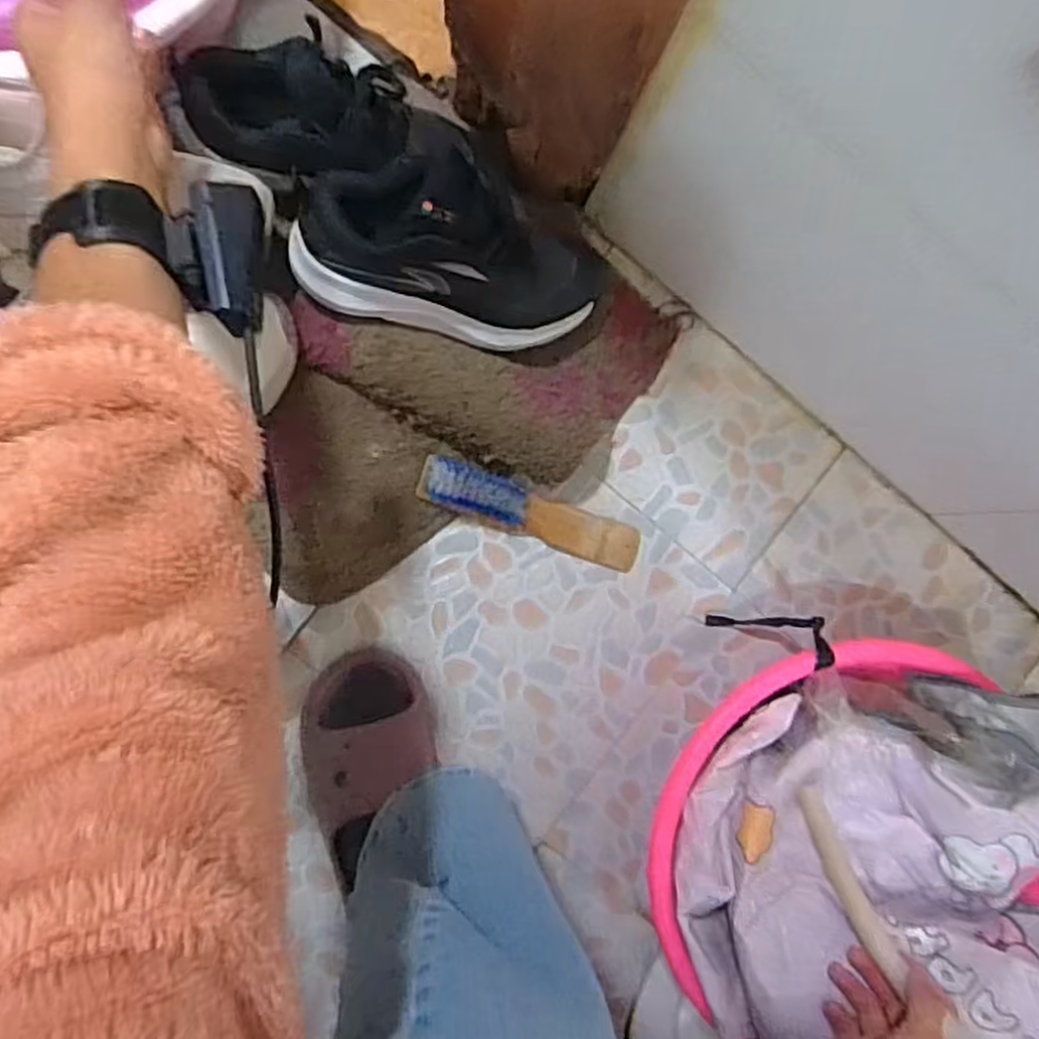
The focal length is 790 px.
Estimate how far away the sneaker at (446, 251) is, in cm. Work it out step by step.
Edges: (300, 208), (601, 283)
Real size across the view: about 24.3 cm
Apparent size = sqrt((601 - 300)^2 + (283 - 208)^2) = 310 px
Distance from the camera = focal length * real size / apparent size = 790 * 24.3 / 310 = 61.9 cm
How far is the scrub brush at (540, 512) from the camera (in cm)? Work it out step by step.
Edges: (422, 471), (638, 553)
Real size across the view: about 21.3 cm
Apparent size = sqrt((638 - 422)^2 + (553 - 471)^2) = 231 px
Distance from the camera = focal length * real size / apparent size = 790 * 21.3 / 231 = 72.8 cm
